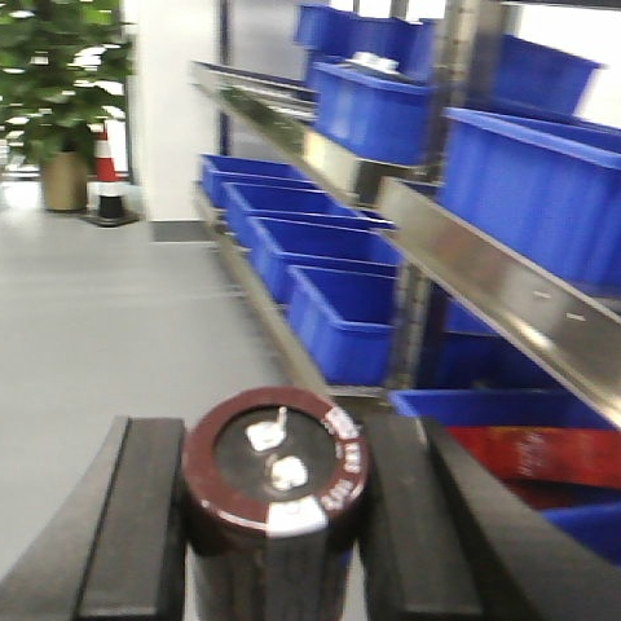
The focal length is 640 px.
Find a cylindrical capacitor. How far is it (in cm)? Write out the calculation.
Position in the image: (274, 465)
Edge pixels: (190, 503), (360, 503)
Size in the image = 360 - 190 = 170 px
Physical size ≈ 2.6 cm
Depth = focal length × physical size / size in the image = 640 × 2.6 / 170 = 9.8 cm
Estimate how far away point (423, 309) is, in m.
1.32
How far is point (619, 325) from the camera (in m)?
0.66
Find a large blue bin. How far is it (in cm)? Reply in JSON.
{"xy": [340, 339], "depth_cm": 147.9}
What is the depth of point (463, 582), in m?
0.08
